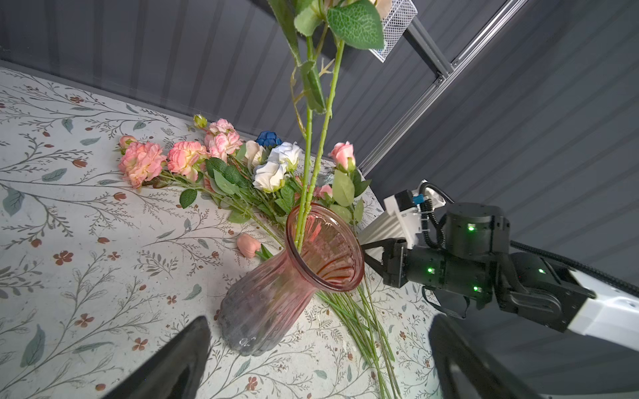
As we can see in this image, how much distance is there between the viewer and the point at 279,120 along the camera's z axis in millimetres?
692

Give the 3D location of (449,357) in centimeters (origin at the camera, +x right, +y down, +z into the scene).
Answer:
(4.7, 5.3, 8.1)

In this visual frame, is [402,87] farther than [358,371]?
Yes

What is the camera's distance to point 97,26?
40.1 centimetres

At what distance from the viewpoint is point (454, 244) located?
1.010 ft

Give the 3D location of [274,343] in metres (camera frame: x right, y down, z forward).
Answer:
(-0.060, 0.178, 0.297)

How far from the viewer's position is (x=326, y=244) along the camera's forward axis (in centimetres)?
27.2

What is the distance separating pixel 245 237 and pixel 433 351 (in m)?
0.358

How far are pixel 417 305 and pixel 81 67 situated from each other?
3.025 ft

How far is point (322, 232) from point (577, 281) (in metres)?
0.314

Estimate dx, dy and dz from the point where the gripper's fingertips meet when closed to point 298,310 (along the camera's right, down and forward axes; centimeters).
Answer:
(-2.4, 7.1, 17.0)

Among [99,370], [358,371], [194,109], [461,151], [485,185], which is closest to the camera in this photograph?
[99,370]

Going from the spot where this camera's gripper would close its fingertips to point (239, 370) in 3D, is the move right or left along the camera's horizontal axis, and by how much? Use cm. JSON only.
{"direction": "left", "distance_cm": 10.8}

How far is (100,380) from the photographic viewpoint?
232 mm

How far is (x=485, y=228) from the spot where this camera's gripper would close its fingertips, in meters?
0.284

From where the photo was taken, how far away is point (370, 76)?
69.4cm

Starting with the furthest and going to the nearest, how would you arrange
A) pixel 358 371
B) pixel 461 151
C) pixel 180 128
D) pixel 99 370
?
pixel 461 151, pixel 180 128, pixel 358 371, pixel 99 370

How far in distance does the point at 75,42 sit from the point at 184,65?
17.0 cm

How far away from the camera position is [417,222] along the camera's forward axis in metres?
0.382

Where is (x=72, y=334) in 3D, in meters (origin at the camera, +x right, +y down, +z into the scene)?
(-0.266, 0.134, 0.239)

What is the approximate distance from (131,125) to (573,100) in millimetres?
1024

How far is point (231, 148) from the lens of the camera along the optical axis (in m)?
0.443

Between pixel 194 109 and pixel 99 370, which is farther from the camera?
pixel 194 109

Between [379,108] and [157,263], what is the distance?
77.2cm

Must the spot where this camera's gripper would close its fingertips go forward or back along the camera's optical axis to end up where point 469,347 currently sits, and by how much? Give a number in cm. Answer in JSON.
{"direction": "back", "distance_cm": 2.1}

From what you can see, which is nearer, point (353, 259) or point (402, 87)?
point (353, 259)

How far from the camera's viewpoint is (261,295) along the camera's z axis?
256 mm
